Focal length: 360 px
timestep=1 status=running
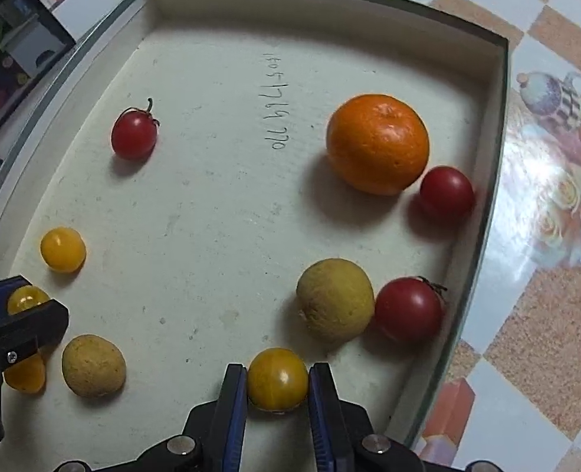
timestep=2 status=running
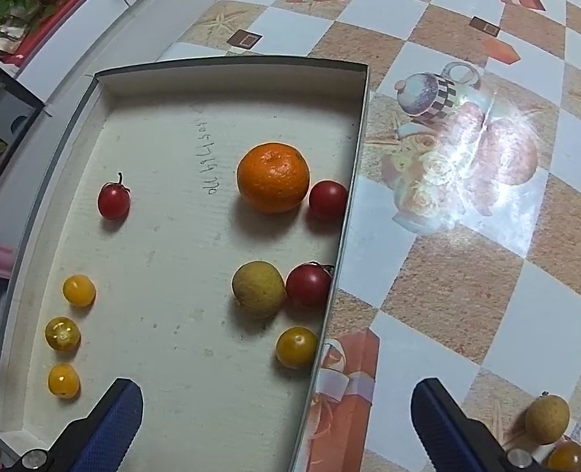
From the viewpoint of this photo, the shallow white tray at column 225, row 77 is 9 inches away.
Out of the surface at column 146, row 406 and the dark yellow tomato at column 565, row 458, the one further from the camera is the surface at column 146, row 406.
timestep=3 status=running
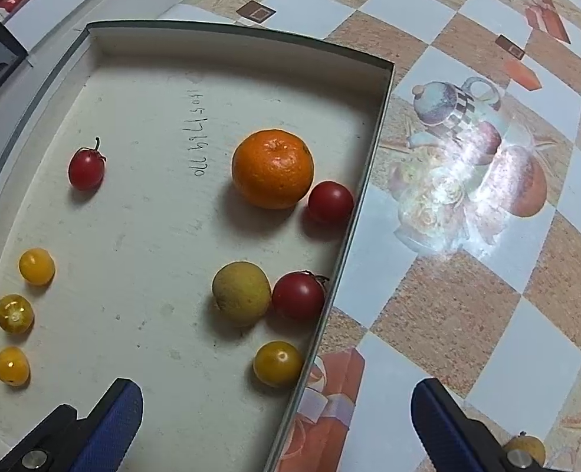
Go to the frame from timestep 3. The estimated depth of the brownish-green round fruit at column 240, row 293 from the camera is 6 inches.
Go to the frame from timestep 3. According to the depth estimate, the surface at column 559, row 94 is 8 inches from the camera.
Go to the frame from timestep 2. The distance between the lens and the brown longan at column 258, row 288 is 7 inches.
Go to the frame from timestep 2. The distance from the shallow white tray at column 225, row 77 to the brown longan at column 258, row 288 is 6 inches.
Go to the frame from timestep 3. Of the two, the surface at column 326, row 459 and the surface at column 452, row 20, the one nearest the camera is the surface at column 326, row 459.
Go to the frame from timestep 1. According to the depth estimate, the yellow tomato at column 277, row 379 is 4 inches from the camera.
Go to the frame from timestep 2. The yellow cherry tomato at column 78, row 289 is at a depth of 8 inches.
